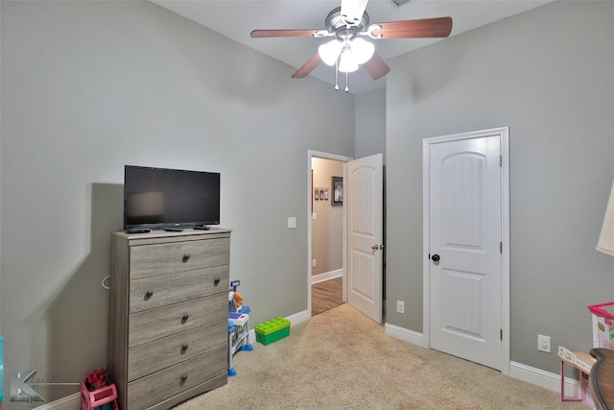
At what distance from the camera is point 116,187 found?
2.17m

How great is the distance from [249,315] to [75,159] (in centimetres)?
204

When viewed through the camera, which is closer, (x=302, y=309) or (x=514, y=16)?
(x=514, y=16)

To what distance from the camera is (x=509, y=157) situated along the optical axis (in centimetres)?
247

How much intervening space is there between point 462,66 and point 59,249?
3537 mm

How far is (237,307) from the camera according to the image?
9.02ft

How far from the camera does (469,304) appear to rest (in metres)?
2.70

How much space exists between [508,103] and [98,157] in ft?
10.6

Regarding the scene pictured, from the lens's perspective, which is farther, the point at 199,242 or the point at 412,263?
the point at 412,263

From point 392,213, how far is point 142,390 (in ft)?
8.65

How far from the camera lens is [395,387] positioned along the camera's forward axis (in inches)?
90.2

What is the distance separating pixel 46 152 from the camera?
1883mm

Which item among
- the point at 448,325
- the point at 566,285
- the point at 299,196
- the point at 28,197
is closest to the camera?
the point at 28,197

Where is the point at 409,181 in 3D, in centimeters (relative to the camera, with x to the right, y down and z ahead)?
(107, -24, 310)

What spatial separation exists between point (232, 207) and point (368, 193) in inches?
68.4

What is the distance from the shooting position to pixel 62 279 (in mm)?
1956

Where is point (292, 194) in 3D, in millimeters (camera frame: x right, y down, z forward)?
(-174, -123, 3461)

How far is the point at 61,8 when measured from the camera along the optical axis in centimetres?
193

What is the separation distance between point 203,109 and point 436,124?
7.26 feet

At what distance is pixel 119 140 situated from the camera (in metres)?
2.19

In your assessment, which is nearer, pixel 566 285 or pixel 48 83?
pixel 48 83

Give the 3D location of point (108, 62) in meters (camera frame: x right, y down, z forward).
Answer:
(-1.42, -1.02, 2.13)

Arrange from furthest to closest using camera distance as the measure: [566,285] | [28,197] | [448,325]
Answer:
[448,325]
[566,285]
[28,197]
